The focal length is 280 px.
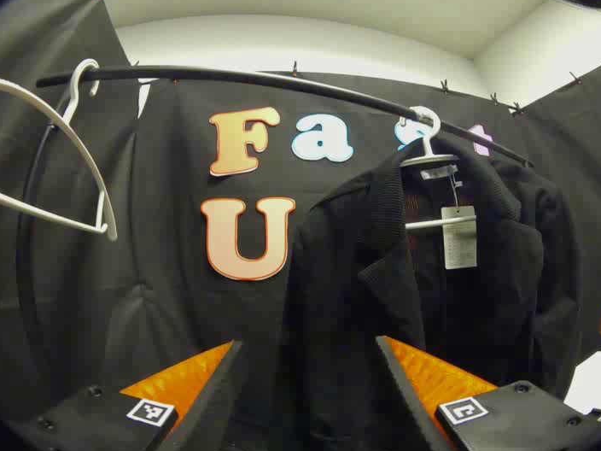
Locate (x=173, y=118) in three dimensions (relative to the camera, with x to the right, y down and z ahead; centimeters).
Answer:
(-55.5, -52.2, 101.0)

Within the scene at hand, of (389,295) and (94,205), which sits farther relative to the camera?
(94,205)

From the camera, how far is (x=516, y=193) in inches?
10.12

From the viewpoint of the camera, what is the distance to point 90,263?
0.666m

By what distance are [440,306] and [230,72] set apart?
0.415 m

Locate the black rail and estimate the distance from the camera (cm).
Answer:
(276, 82), 28.3 cm

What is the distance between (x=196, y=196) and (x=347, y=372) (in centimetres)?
87.7

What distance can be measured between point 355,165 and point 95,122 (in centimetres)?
99.2

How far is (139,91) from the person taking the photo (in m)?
0.980

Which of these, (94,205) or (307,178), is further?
(307,178)

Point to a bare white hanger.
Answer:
(20,155)

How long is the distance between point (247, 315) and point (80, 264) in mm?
607

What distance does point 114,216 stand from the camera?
81.5 centimetres

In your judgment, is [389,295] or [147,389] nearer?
[147,389]

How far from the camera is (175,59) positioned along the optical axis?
1.306 meters

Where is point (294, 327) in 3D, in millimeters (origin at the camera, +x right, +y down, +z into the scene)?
(-8, 160, 353)

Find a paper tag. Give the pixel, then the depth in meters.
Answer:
(460,237), 0.310 meters

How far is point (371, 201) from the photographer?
1.065 ft

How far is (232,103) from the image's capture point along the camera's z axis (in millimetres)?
1028

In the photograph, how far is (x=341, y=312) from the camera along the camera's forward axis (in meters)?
0.321
